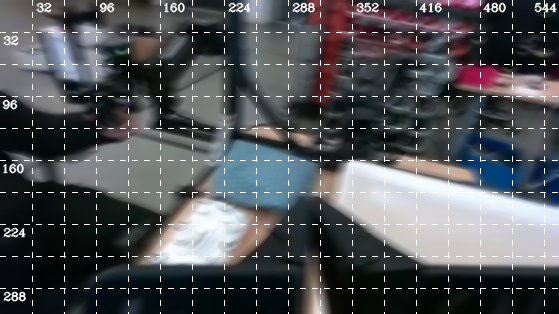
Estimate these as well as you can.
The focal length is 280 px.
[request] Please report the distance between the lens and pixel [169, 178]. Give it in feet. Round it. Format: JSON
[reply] {"value_ft": 6}
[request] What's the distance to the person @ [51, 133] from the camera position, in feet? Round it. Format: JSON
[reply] {"value_ft": 2}
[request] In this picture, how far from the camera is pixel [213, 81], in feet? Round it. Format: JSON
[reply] {"value_ft": 10}
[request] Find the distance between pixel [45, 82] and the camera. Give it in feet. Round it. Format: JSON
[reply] {"value_ft": 9}
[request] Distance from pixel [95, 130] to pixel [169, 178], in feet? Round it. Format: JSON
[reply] {"value_ft": 4}
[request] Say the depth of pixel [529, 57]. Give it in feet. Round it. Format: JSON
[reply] {"value_ft": 9}
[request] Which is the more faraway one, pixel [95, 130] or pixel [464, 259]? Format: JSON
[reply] {"value": "pixel [95, 130]"}
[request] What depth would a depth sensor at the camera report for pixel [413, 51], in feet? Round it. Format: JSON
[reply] {"value_ft": 6}
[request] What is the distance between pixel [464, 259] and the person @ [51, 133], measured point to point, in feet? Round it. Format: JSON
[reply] {"value_ft": 3}
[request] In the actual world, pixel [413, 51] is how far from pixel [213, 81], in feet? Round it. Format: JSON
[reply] {"value_ft": 7}
